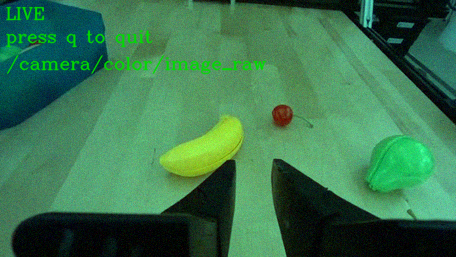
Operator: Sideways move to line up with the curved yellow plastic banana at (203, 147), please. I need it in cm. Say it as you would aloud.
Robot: three centimetres left
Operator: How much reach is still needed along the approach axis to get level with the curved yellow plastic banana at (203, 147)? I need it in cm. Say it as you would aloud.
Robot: ten centimetres
